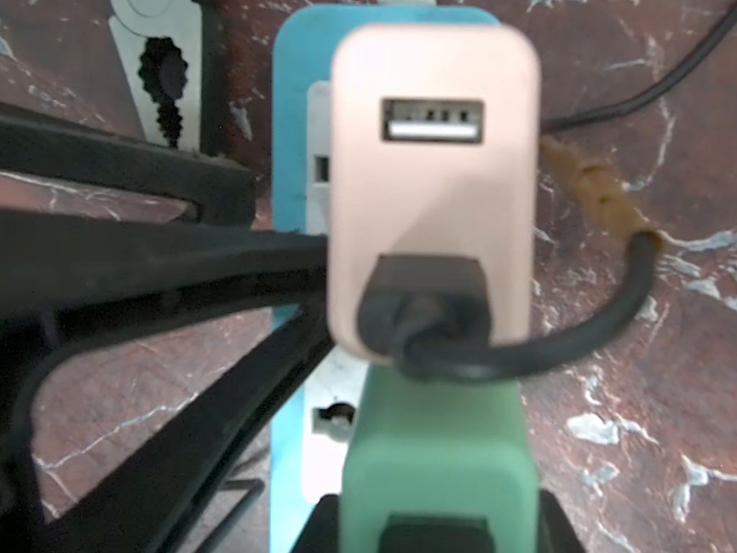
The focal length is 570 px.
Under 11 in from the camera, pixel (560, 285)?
Yep.

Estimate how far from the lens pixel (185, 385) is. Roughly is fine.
The camera is 7 in from pixel (185, 385).

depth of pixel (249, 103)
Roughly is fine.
Approximately 6 in.

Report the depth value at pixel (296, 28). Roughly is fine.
Looks like 5 in.

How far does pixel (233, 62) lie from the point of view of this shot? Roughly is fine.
Its depth is about 6 in.

